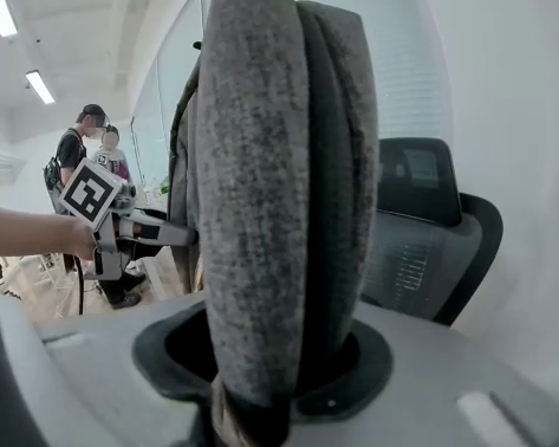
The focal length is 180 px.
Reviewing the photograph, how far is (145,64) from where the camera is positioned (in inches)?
59.61

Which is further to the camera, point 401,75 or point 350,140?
point 401,75

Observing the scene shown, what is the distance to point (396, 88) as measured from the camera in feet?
1.222

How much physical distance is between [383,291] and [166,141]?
2.200m

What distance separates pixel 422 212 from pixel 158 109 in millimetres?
2464

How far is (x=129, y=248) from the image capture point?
21.2 cm

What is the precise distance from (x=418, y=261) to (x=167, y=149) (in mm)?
2213

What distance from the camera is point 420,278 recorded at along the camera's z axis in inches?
12.21

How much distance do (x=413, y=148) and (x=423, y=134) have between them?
13.8cm

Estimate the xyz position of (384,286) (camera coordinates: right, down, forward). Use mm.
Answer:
(201, 124, 316)

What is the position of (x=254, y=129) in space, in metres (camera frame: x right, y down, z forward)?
(-0.007, -0.026, 0.045)

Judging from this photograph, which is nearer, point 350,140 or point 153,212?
point 350,140

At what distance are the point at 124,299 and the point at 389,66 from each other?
2.228m

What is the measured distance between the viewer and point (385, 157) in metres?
0.384

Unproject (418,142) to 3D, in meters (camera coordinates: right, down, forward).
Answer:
(0.312, -0.168, 0.317)

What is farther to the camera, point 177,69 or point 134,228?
point 177,69

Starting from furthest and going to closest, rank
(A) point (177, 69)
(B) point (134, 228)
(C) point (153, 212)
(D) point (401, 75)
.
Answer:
(A) point (177, 69) → (D) point (401, 75) → (C) point (153, 212) → (B) point (134, 228)

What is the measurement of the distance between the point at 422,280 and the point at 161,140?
2466 millimetres

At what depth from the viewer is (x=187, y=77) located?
0.982 meters

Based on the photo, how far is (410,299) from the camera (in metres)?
0.273

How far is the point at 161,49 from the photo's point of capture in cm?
114.6

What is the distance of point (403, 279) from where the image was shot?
30.2cm

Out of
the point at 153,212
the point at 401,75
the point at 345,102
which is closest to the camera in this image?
the point at 345,102
